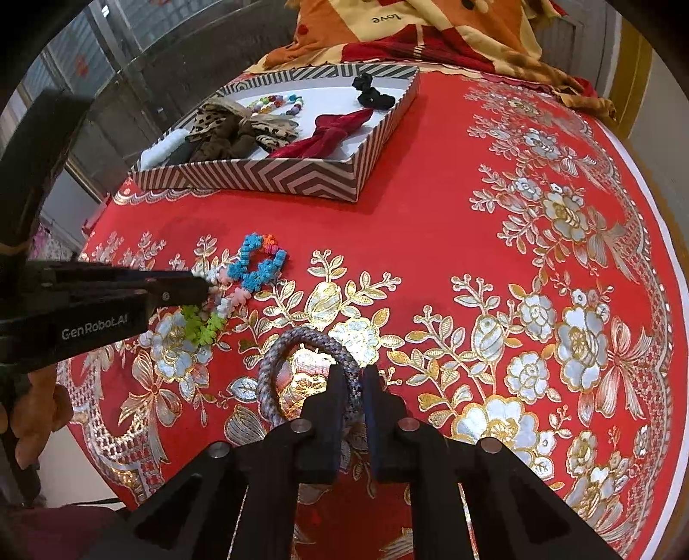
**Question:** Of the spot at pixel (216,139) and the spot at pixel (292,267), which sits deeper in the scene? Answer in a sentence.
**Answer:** Checking the spot at pixel (216,139) against the spot at pixel (292,267), the farther from the camera turns out to be the spot at pixel (216,139).

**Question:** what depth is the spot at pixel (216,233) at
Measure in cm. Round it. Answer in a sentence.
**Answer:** The spot at pixel (216,233) sits 19 centimetres from the camera.

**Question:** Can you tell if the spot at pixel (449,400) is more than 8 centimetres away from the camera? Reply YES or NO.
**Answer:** YES

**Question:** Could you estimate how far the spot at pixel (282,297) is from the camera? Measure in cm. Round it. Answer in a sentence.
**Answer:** The depth of the spot at pixel (282,297) is 16 centimetres.

